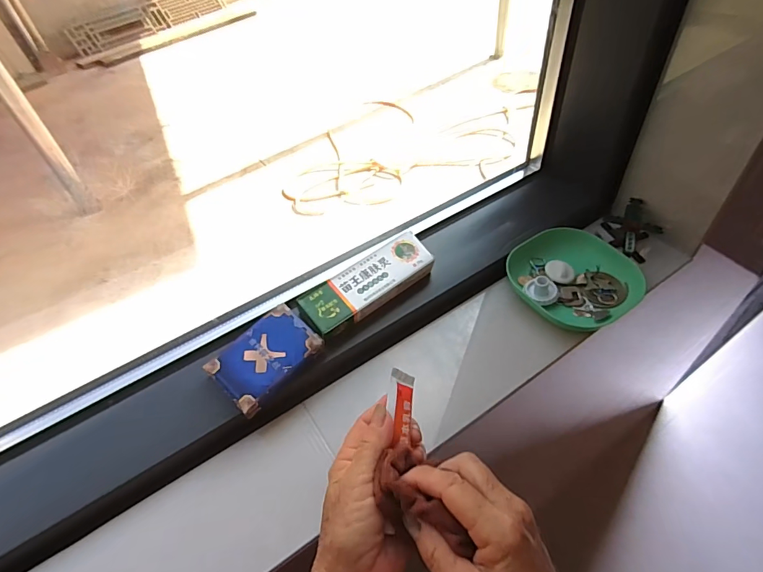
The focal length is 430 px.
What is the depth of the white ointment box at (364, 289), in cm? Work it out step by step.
Opposite edges: (309, 321), (425, 247)
Physical span ≈ 14.1 cm
Apparent span = √((425 - 309)² + (321 - 247)²) = 138 px
Distance = focal length × physical span / apparent span = 430 × 14.1 / 138 = 43.9 cm
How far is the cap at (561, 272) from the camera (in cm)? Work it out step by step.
Opposite edges: (545, 272), (575, 272)
Physical span ≈ 3.3 cm
Apparent span = 575 - 545 = 30 px
Distance = focal length × physical span / apparent span = 430 × 3.3 / 30 = 47.3 cm
